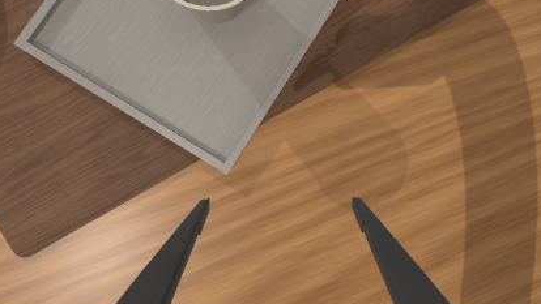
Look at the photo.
Input: Where do I need to move, side to side and up and down, to be pointing at the tray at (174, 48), in inches? Use signs: + is right and up.
Output: [-3.7, 2.6]
Input: If the end effector should aim straight at the point at (131, 3), what in-plane move is needed, in inches? Use signs: + is right and up.
Output: [-5.1, 4.1]
Input: How far must I push the gripper forward so the fingertips line up with the tray, in inches?
Output: 6.3
